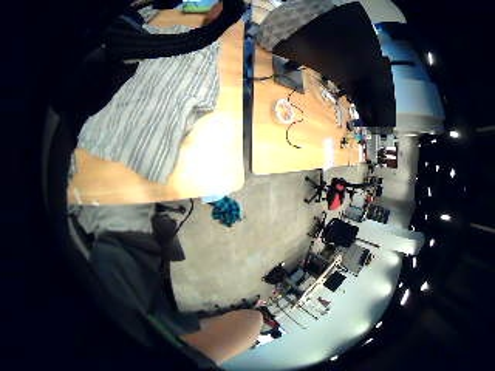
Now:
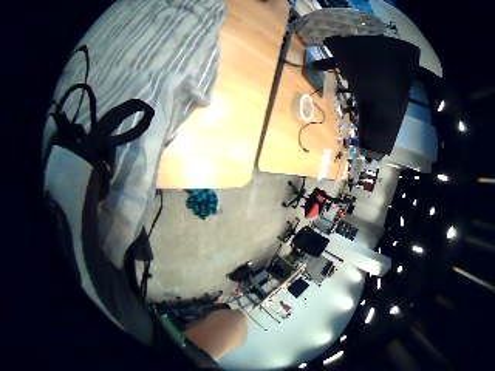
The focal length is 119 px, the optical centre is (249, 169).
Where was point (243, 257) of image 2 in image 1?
[275, 258]
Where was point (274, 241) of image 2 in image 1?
[304, 239]
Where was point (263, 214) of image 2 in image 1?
[287, 213]
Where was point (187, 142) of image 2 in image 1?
[193, 168]
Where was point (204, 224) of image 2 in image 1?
[231, 232]
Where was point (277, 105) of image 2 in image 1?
[256, 119]
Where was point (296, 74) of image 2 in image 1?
[268, 85]
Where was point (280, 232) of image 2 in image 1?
[309, 229]
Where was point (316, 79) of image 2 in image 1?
[287, 81]
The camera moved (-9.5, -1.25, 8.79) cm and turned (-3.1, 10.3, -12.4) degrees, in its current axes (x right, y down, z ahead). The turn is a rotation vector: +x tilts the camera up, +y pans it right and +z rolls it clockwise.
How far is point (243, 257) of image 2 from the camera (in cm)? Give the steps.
In image 1: (275, 258)
Lens distortion: too large to triangulate
Estimated depth ≈ 155.7 cm
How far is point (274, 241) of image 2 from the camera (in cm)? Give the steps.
In image 1: (304, 239)
Lens distortion: too large to triangulate
Estimated depth ≈ 200.3 cm
